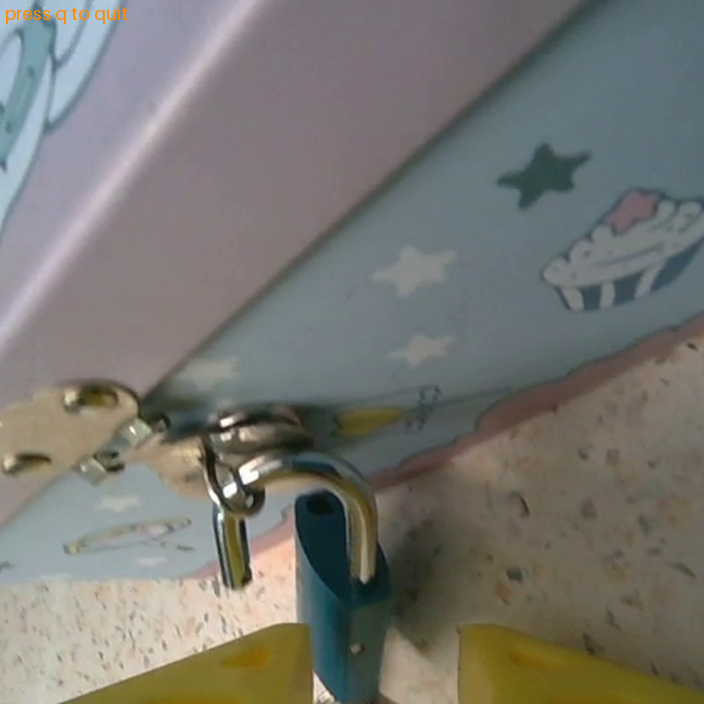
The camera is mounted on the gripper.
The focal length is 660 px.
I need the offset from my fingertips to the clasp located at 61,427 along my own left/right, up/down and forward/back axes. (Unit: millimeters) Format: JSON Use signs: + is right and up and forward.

{"right_mm": -33, "up_mm": 41, "forward_mm": -9}

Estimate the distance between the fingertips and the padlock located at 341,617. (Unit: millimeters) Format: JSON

{"estimate_mm": 9}

